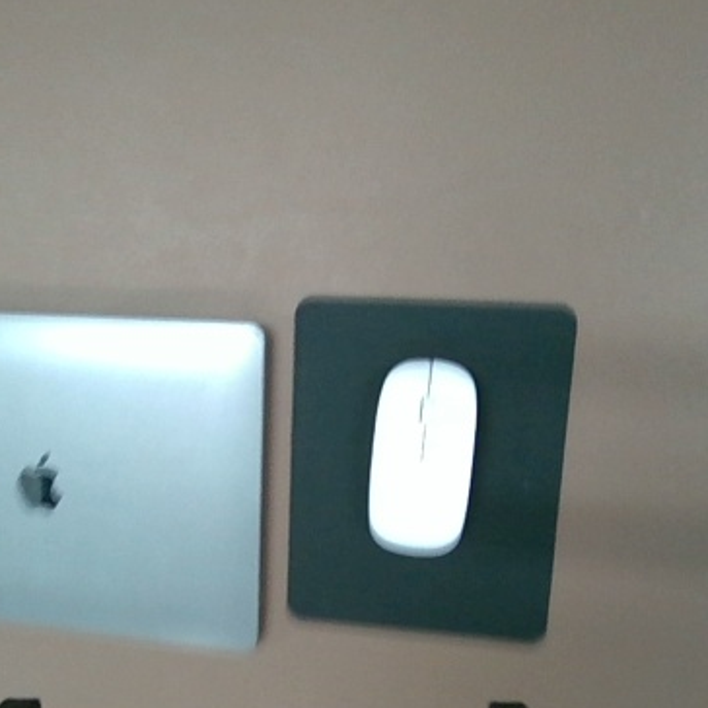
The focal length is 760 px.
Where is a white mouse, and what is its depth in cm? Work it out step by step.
Position in the image: (428, 399)
Opposite edges: (371, 452), (472, 461)
Size in pixels = √((472 - 371)² + (461 - 452)²) = 101 px
Real size ≈ 5.9 cm
Depth = focal length × real size / size in pixels = 760 × 5.9 / 101 = 44.4 cm
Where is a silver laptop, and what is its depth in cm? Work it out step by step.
Position in the image: (47, 467)
Opposite edges: (37, 623), (47, 315)
Size in pixels = √((47 - 37)² + (623 - 315)²) = 308 px
Real size ≈ 21.1 cm
Depth = focal length × real size / size in pixels = 760 × 21.1 / 308 = 52.1 cm
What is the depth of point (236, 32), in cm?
42.9
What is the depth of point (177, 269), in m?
0.461
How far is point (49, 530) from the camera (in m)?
0.505
